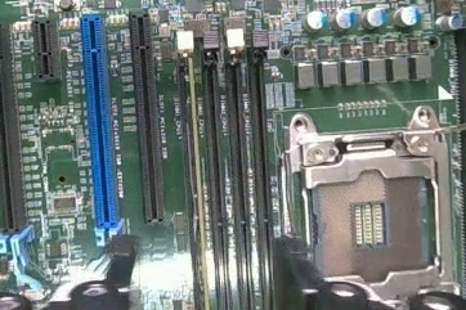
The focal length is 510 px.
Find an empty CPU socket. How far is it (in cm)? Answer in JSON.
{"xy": [371, 219], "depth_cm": 22.6}
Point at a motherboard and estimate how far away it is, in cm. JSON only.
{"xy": [30, 32], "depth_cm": 22.1}
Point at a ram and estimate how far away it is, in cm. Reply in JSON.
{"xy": [196, 200], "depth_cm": 22.4}
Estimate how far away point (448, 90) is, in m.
0.23
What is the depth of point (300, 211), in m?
0.23
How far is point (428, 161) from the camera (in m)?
0.22
